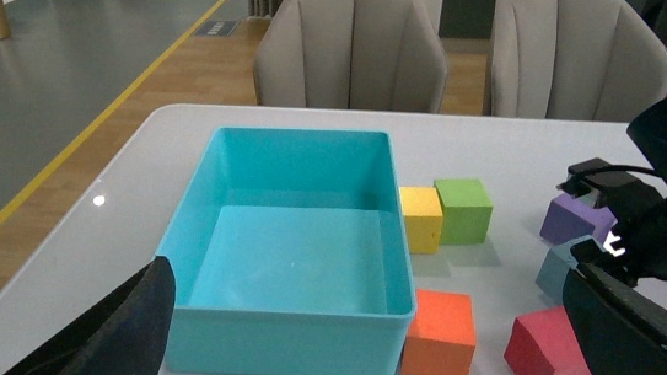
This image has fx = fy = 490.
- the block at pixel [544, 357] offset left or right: right: 7.1 inches
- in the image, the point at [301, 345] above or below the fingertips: below
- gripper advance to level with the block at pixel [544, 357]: 7.9 inches
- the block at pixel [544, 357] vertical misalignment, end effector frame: down: 10.6 inches
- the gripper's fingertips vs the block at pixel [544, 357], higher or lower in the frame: higher
